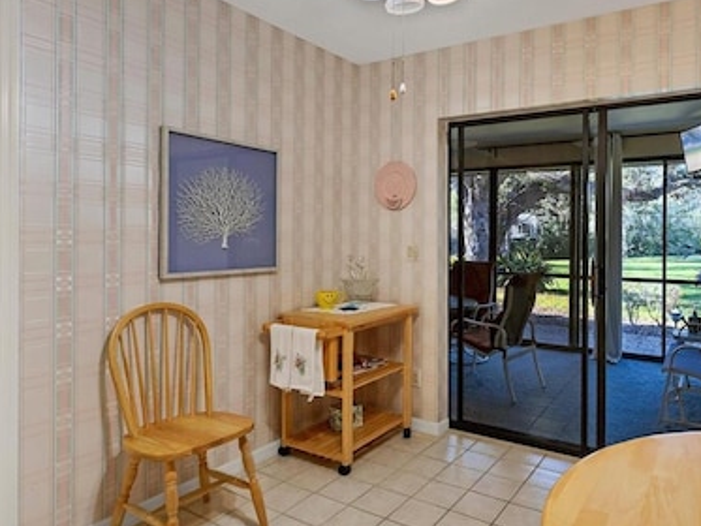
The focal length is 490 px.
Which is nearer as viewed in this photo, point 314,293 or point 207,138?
point 207,138

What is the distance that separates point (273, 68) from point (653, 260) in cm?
264

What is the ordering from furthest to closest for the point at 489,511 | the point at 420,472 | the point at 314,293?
the point at 314,293 → the point at 420,472 → the point at 489,511

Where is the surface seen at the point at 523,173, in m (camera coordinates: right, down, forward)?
(1.16, -0.60, 3.08)

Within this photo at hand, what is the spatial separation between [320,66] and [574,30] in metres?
1.58

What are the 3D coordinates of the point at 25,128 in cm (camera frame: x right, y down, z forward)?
(-118, -51, 197)

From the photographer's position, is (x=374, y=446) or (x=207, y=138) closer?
(x=207, y=138)

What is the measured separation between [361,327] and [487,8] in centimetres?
185

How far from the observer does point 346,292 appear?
133 inches

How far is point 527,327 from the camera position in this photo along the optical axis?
333cm

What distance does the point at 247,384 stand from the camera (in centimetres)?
283

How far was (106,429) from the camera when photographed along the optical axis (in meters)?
2.26

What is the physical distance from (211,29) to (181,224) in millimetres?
1017

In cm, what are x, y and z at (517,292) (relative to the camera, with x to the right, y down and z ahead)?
(117, 20, 325)

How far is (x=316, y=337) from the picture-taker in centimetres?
261

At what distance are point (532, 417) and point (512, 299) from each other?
792 mm

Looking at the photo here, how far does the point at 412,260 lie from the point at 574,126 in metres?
1.31

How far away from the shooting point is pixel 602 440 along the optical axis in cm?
272

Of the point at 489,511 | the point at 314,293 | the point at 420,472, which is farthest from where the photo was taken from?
the point at 314,293

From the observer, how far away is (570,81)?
2.53 meters

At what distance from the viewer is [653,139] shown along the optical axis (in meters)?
2.87

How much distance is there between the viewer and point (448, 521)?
223 centimetres
